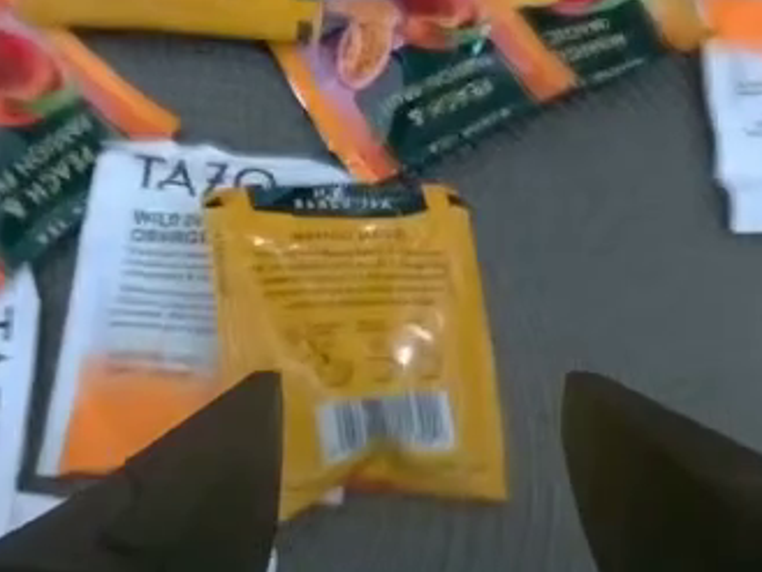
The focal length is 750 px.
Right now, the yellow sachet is 5 centimetres from the gripper tips.
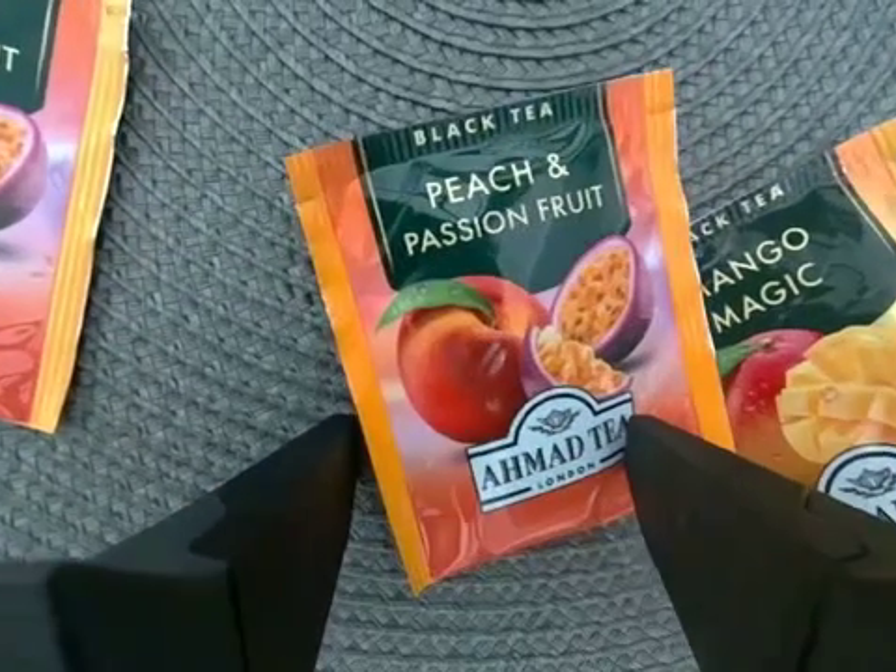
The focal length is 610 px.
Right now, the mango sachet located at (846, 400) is 6 centimetres from the gripper tips.
